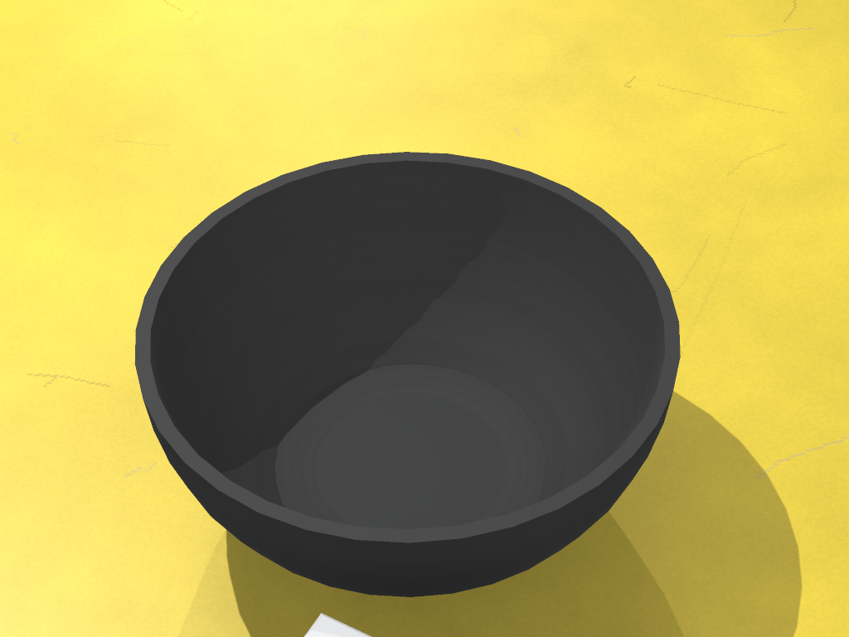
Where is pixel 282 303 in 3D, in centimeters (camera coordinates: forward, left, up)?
(39.1, 3.2, 0.3)

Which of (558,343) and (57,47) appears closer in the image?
(558,343)

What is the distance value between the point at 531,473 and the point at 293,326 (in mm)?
63

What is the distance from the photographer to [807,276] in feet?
1.397

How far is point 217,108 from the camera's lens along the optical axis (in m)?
0.474

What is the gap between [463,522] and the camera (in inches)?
14.49

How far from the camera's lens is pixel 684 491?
379 mm

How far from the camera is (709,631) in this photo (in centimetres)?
35.3

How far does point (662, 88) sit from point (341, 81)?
0.288 feet

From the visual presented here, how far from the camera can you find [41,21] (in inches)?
19.79

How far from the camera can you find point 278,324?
0.390 meters

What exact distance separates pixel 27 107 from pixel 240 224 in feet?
0.409

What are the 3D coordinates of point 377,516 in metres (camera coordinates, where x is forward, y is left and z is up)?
(0.369, 0.010, -0.042)

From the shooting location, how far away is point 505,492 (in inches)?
14.71

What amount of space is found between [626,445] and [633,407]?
35 mm

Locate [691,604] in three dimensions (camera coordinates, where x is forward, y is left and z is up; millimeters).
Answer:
(358, -55, -58)

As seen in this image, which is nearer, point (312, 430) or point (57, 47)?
point (312, 430)

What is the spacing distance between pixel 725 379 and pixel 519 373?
49 millimetres

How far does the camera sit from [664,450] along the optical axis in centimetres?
38.7

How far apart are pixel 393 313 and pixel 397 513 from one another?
0.168ft
